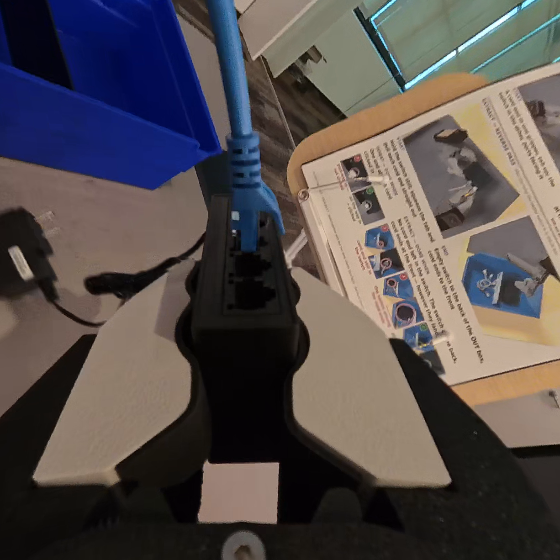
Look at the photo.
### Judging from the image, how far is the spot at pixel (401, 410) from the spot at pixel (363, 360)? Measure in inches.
0.6in.

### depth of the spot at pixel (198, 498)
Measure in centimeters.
31.7cm.

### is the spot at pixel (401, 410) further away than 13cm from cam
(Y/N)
N.

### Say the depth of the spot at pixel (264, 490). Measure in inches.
15.6in.

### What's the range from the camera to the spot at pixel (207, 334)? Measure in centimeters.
8.0cm.

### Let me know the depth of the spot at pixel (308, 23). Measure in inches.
129.0in.

